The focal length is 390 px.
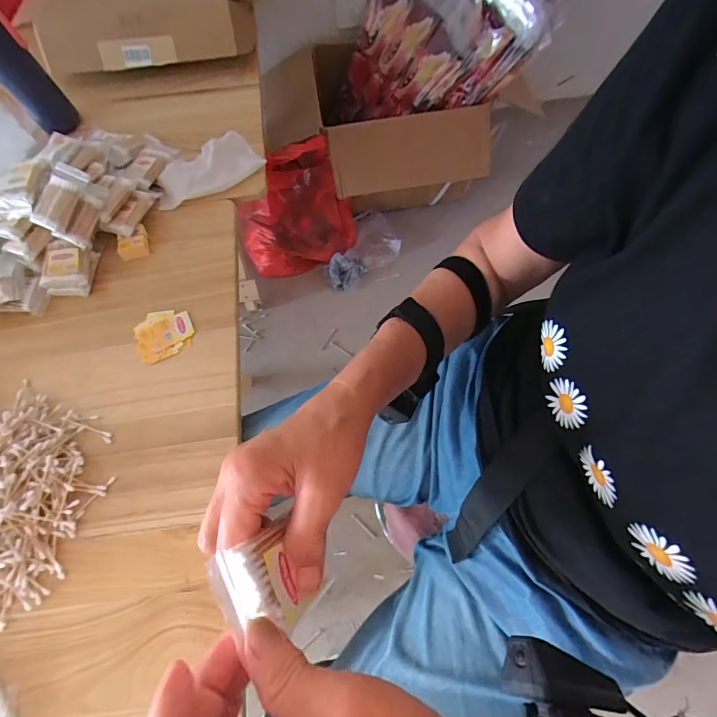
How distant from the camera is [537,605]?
0.330 metres

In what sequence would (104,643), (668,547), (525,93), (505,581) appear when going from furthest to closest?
(525,93) > (104,643) > (505,581) > (668,547)

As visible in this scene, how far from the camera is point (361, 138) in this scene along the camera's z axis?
3.139 ft

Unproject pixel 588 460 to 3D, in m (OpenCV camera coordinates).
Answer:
(0.150, 0.066, 0.255)

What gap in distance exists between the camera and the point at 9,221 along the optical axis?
542 millimetres

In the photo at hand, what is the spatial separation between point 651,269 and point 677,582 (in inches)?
6.83

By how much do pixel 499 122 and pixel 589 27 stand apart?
450 mm

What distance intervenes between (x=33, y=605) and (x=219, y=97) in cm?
80.4

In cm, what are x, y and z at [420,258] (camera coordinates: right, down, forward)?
(18.7, -29.9, 117.4)

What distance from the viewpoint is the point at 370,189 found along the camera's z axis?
1.013m

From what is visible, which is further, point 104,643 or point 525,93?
point 525,93

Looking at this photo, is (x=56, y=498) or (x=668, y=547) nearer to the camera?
(x=668, y=547)

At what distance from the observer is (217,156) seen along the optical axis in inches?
24.37

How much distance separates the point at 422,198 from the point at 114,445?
0.997m

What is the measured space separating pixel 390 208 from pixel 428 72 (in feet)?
1.148

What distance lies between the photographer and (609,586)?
28.3 centimetres

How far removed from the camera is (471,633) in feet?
1.186

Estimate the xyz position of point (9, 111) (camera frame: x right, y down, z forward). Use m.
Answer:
(-0.636, -0.451, 0.713)

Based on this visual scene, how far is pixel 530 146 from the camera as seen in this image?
50.61 inches

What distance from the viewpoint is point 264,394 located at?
1063mm

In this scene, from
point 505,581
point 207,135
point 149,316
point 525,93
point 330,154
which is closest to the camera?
point 505,581

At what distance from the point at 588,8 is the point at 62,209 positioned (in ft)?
4.581

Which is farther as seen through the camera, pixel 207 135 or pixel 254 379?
pixel 254 379
